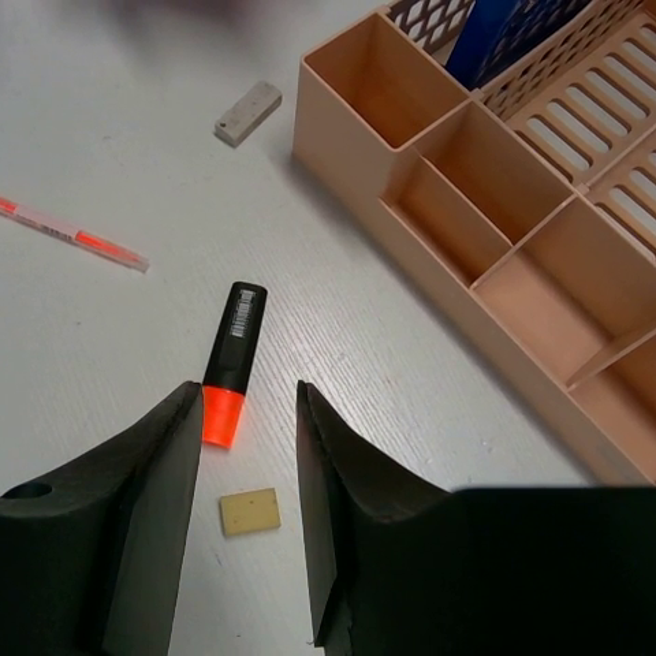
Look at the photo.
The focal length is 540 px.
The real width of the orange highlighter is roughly 2.6 cm.
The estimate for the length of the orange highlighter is 10.4 cm.
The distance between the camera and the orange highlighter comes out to 32.4 cm.
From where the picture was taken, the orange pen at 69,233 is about 36.4 cm away.
